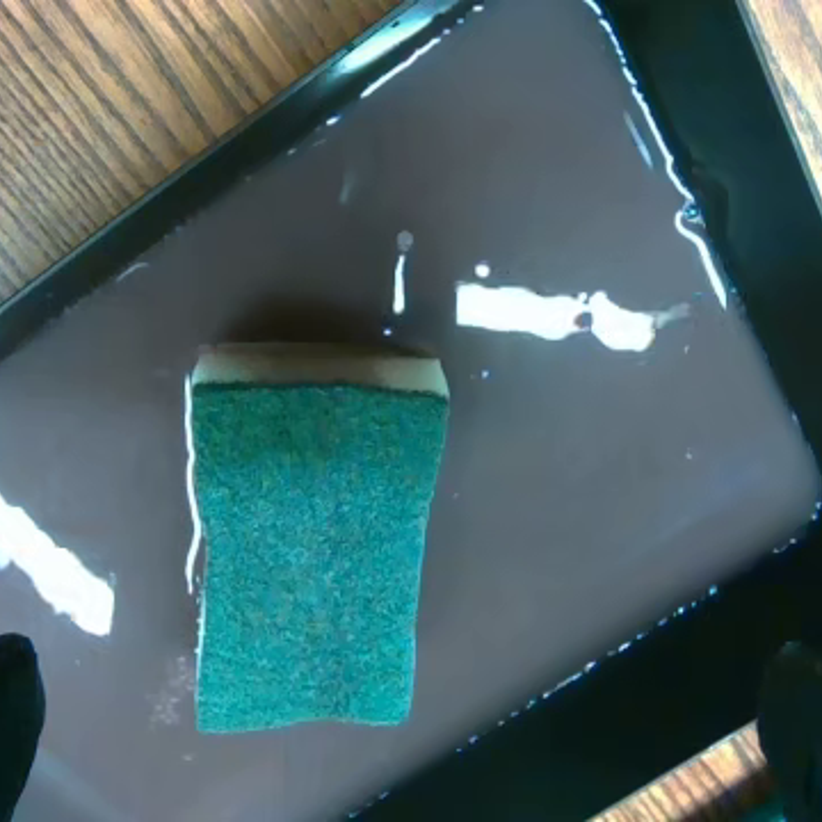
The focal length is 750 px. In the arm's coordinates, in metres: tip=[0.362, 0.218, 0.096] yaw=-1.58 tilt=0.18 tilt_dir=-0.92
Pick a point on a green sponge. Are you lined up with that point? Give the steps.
Green sponge: pixel (316, 418)
Going straight down, the gripper lands at: (352, 465)
Gap right in the image ≈ -0.007 m
Gap up in the image ≈ 0.011 m
Image right, in the arm's axes = (cos(yaw), sin(yaw)) = (cos(-1.58), sin(-1.58)) = (-0.009, -1.000)
Image up, in the arm's axes = (-sin(yaw), cos(yaw)) = (1.000, -0.009)
Move = gap right * image right + gap up * image up = -0.007 * (-0.009, -1.000) + 0.011 * (1.000, -0.009) = (0.011, 0.007) m
Target = tip + move = (0.362, 0.218) + (0.011, 0.007) = (0.373, 0.225) m
Distance to move = sqrt(0.011^2 + 0.007^2) = 0.013 m
Lined up (within 0.02 m)? 0.013 < 0.02, so yes
